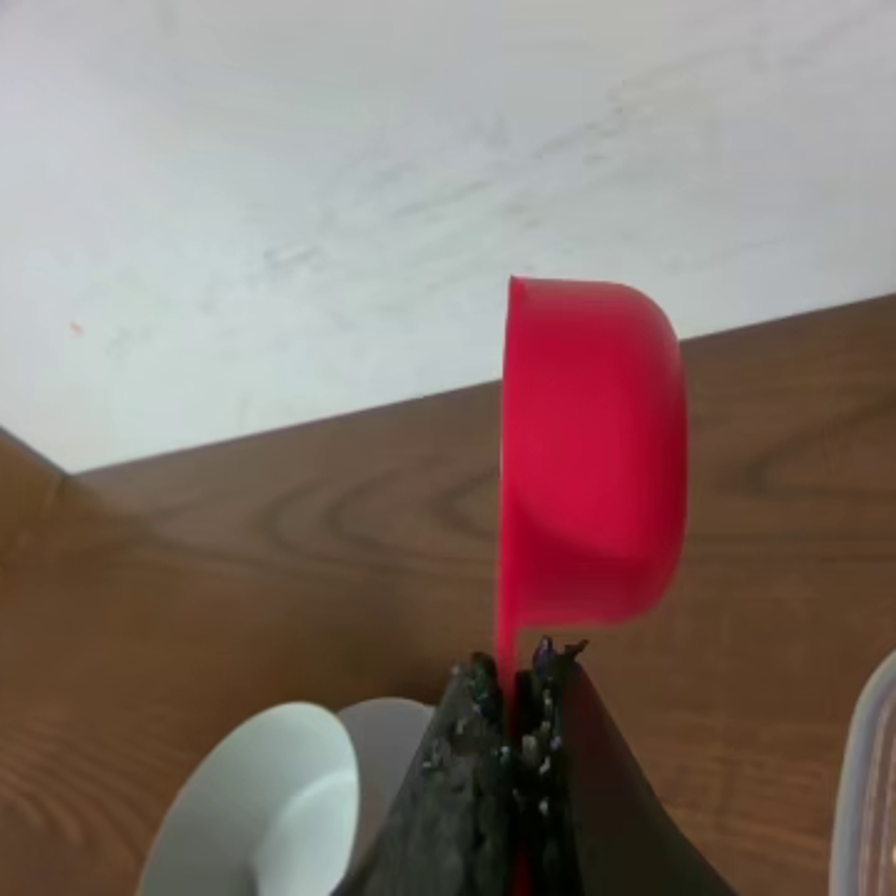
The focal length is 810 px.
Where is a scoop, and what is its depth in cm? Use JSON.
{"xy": [593, 377], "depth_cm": 9.2}
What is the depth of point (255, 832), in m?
0.358
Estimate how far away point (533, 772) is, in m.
0.074
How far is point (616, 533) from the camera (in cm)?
9.0
